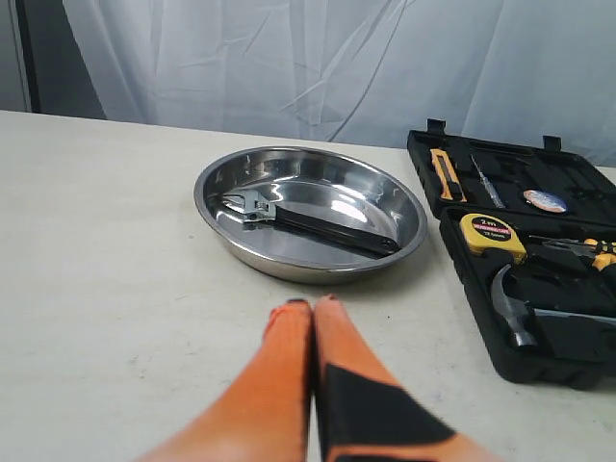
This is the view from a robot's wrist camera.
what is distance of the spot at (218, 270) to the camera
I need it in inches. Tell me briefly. In this image, the depth of the spot at (218, 270) is roughly 16.5 in.
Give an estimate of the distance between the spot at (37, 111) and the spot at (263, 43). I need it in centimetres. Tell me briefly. The spot at (263, 43) lies at a distance from the spot at (37, 111) of about 57.8 cm.
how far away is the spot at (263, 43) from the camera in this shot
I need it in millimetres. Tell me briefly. The range from the camera to the spot at (263, 43) is 705 mm.
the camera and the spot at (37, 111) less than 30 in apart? No
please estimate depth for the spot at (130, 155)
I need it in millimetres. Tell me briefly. Along the camera's viewing axis, the spot at (130, 155) is 572 mm out.
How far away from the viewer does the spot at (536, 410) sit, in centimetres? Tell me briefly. The spot at (536, 410) appears at a camera distance of 34.5 cm.
